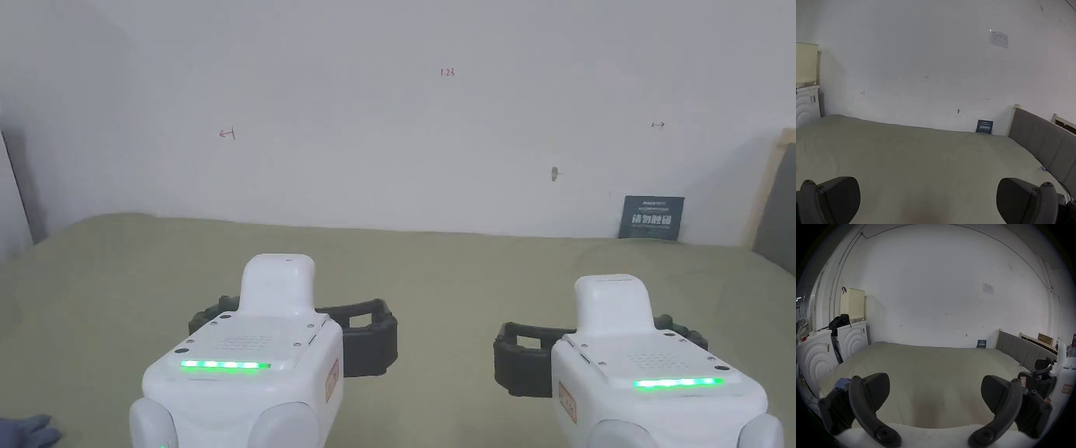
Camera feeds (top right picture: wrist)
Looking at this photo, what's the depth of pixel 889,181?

44.6 cm or so.

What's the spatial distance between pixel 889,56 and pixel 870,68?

Just about 22.6 cm.

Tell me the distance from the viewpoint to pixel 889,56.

The camera is 100.8 cm from pixel 889,56.

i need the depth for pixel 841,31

Roughly 89.2 cm from the viewpoint.

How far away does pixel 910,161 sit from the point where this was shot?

Close to 60.5 cm.

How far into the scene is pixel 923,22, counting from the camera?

It's about 93.7 cm away.

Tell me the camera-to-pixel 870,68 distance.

Around 102.6 cm.

